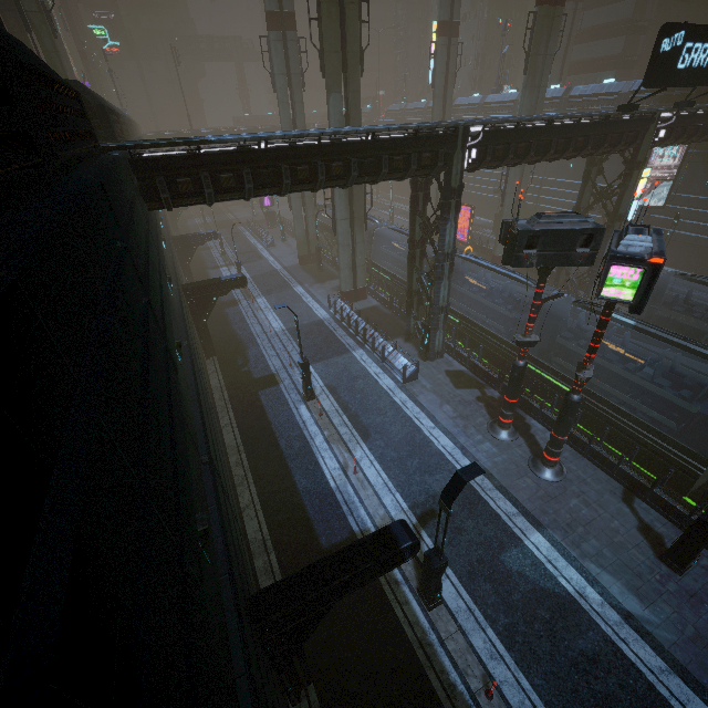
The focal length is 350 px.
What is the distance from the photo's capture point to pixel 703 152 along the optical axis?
2767 cm

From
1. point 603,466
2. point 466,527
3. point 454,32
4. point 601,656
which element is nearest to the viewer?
point 601,656

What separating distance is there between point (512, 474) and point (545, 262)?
8.44 metres

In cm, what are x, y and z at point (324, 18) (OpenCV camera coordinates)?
(-158, -1805, 1903)

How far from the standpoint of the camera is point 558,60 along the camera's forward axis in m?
37.8

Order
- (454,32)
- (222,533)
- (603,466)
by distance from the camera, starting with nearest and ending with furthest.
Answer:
1. (222,533)
2. (603,466)
3. (454,32)

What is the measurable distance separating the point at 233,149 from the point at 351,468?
12.6 metres

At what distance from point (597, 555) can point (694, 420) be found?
22.9 ft

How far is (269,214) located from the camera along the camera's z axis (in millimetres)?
48875

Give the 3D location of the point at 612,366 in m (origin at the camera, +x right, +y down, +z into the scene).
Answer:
(10.65, 0.52, 14.59)

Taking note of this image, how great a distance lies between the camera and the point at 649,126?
19.9 meters

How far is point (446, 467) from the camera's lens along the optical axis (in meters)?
15.0

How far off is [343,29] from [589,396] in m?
22.9

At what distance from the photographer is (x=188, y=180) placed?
447 inches

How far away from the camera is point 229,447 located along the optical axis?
16.4m

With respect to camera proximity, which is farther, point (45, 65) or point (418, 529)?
point (418, 529)

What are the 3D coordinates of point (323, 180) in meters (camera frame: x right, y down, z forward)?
(-1.13, -6.44, 13.17)

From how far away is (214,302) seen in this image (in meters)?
21.3

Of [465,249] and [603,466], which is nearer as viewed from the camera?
[603,466]

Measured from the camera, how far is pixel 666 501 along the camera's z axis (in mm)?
12531

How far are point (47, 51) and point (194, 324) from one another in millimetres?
19580

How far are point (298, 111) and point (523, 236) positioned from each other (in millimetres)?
26686

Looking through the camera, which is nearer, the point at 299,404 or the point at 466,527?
the point at 466,527
